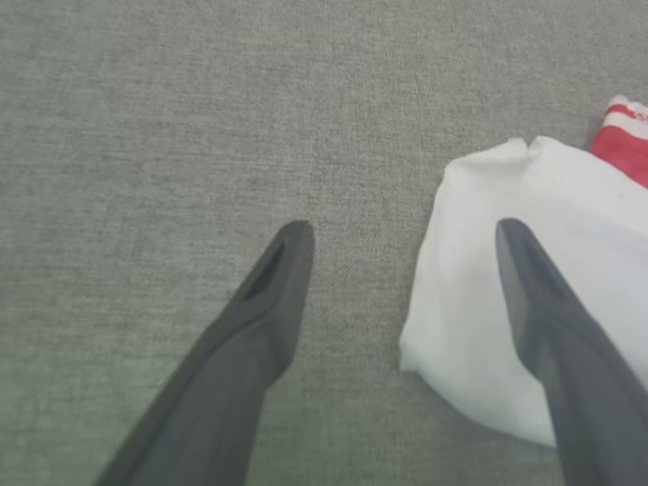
depth at point (425, 246) (meters): 0.14
line length point (148, 326) to point (425, 246) (meters): 0.07
how much farther point (406, 34) is than point (319, 471) (meters): 0.06
point (645, 193) camera depth (meters): 0.13
point (148, 326) distance from viewpoint (meters): 0.13
camera depth of point (348, 438) (meters): 0.12
